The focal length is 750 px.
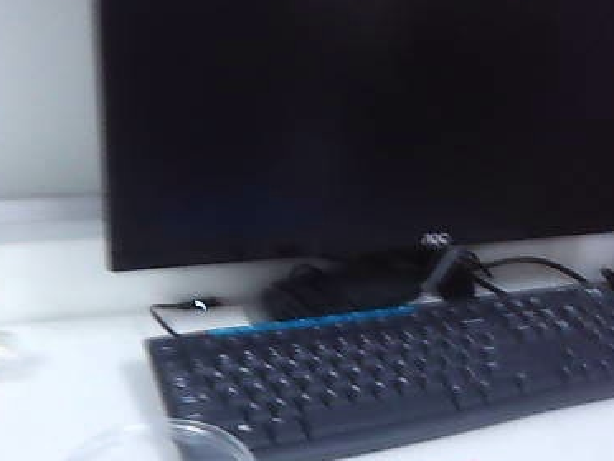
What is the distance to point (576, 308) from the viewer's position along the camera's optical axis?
66.9cm

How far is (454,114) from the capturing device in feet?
2.00

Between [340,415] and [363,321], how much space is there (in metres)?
0.12

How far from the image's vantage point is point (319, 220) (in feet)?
1.98

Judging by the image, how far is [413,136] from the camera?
60.4 centimetres

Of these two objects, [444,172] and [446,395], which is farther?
[444,172]

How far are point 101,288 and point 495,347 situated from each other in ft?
1.12

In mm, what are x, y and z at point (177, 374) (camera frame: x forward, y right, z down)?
(525, -92, 102)

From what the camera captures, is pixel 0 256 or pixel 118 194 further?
pixel 0 256

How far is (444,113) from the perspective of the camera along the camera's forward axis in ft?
1.99

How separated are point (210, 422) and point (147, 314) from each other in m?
0.21

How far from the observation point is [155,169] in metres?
0.55

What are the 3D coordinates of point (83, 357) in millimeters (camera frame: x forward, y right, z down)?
(593, -178, 101)

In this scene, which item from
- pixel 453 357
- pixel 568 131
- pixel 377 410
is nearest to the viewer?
pixel 377 410

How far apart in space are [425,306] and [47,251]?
32.6cm

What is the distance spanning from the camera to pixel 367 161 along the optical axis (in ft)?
1.97

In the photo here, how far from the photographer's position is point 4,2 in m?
0.58

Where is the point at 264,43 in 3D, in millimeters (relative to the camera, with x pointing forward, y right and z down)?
(539, -30, -132)

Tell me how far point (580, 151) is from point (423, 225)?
157 millimetres

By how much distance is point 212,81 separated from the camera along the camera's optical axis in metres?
0.54

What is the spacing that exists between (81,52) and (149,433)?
13.23 inches

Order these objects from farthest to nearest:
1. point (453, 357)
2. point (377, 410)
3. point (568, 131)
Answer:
point (568, 131) > point (453, 357) > point (377, 410)

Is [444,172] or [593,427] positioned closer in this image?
[593,427]
